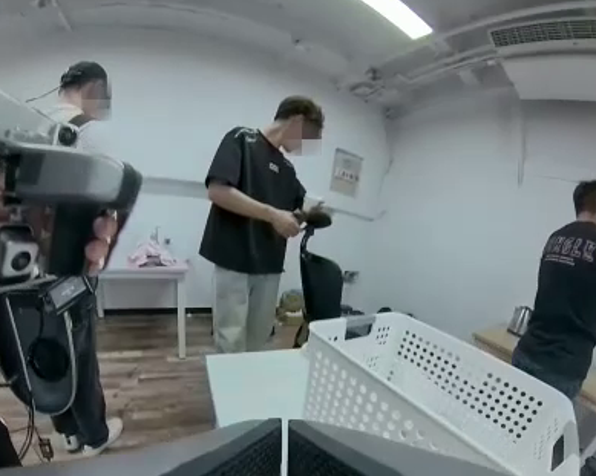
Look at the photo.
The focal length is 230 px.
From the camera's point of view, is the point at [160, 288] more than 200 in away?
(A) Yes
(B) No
(B) No

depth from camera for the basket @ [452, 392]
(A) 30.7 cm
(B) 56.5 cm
(A) 30.7 cm

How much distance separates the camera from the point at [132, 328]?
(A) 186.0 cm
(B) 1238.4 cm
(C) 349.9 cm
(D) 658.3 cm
(A) 186.0 cm

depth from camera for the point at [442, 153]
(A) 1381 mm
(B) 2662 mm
(B) 2662 mm

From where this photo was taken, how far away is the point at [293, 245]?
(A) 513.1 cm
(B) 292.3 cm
(B) 292.3 cm

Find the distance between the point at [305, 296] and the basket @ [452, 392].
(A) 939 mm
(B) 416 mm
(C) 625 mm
(A) 939 mm

